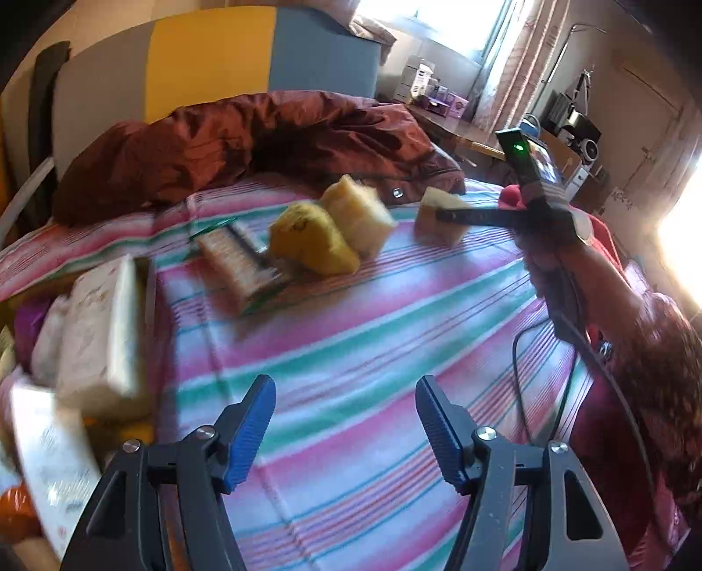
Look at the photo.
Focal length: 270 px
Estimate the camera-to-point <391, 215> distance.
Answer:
I'd say 33.8 cm.
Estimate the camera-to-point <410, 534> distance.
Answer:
I'd say 12.8 cm.
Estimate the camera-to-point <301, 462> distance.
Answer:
I'd say 14.8 cm.
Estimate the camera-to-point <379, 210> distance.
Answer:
I'd say 25.9 cm.
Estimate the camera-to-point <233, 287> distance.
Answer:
I'd say 19.8 cm.
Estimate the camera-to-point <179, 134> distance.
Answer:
I'd say 19.7 cm.
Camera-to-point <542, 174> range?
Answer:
Its depth is about 17.3 cm.
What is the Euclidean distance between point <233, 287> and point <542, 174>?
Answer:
That's roughly 28.6 cm.
